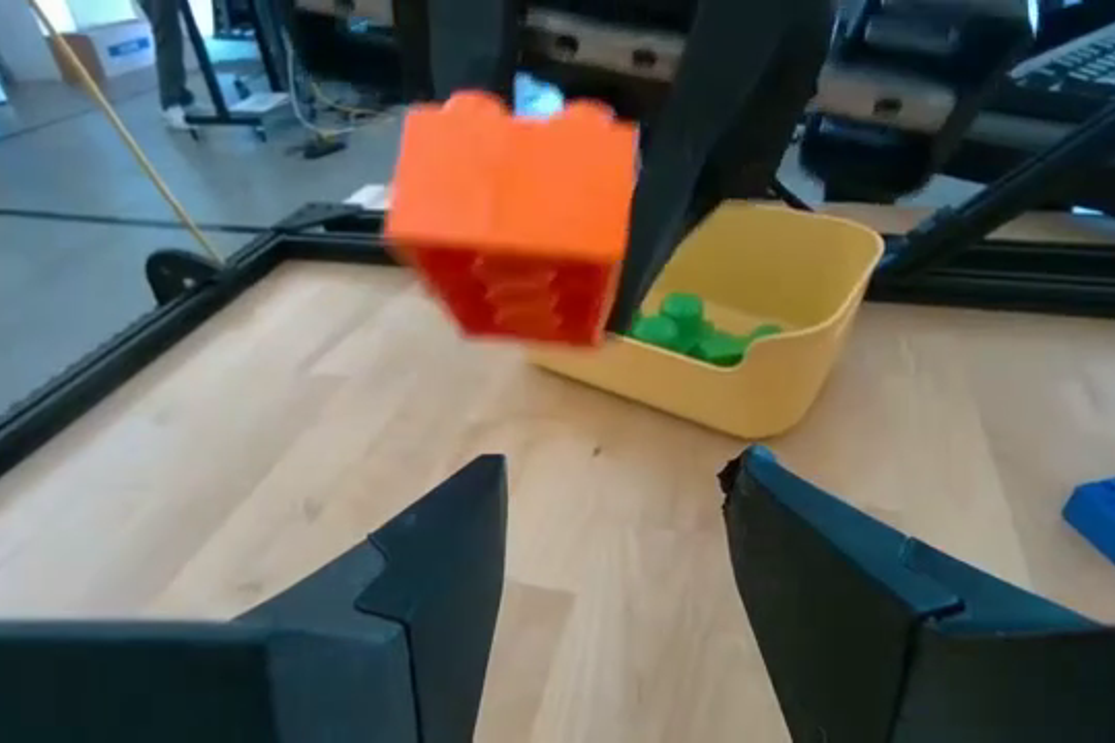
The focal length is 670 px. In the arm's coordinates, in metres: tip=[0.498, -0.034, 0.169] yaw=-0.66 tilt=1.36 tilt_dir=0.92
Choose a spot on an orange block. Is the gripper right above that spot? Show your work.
Orange block: at (513, 219)
Spot straight below the gripper: (616, 494)
Gap right in the image ≈ -0.013 m
Gap up in the image ≈ 0.005 m
Image right, in the arm's axes = (cos(yaw), sin(yaw)) = (cos(-0.66), sin(-0.66)) = (0.790, -0.613)
Image up, in the arm's axes = (-sin(yaw), cos(yaw)) = (0.613, 0.790)
Move = gap right × image right + gap up × image up = -0.013 × (0.790, -0.613) + 0.005 × (0.613, 0.790) = (-0.007, 0.012) m
New position = tip + move = (0.498, -0.034) + (-0.007, 0.012) = (0.491, -0.022) m
Distance to move = √((-0.007)² + 0.012²) = 0.014 m
Lined up (within 0.02 m)? 0.014 < 0.02, so yes
